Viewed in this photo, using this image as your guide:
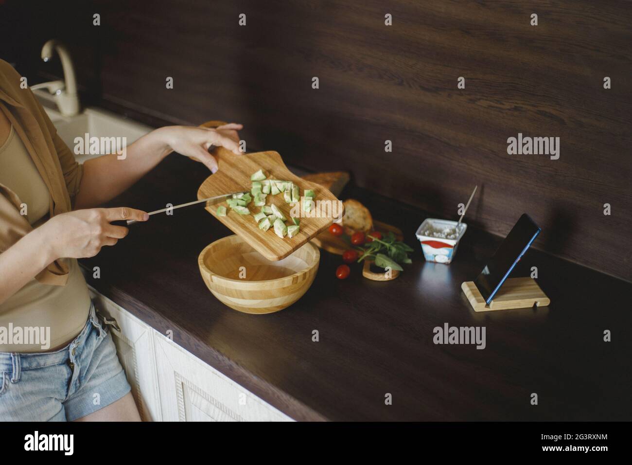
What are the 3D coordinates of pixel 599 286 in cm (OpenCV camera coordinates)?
(65, 12, 128)

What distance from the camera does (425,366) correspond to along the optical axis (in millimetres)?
1051

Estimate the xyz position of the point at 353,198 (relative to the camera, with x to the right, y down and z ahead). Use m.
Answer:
(0.11, -0.10, 1.62)

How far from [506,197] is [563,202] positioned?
135 millimetres

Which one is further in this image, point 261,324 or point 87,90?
point 87,90

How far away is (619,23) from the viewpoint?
111cm

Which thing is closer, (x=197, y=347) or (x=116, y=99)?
(x=197, y=347)

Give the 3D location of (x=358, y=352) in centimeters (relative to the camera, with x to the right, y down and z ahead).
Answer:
(8, 23, 108)

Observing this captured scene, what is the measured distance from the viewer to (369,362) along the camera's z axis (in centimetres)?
106

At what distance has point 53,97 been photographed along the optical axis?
2148mm

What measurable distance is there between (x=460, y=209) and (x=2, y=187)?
3.52ft

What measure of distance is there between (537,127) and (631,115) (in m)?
0.20

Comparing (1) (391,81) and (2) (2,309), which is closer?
(2) (2,309)

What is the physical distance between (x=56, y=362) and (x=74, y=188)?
43cm

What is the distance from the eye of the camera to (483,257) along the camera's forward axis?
4.52 ft

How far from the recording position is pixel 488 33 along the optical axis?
128 centimetres

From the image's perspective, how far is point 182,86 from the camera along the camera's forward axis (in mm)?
1984

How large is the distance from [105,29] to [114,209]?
1.36 metres

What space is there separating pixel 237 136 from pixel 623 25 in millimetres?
911

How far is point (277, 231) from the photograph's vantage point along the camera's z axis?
1.14 meters

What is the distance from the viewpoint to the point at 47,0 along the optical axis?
2297 millimetres
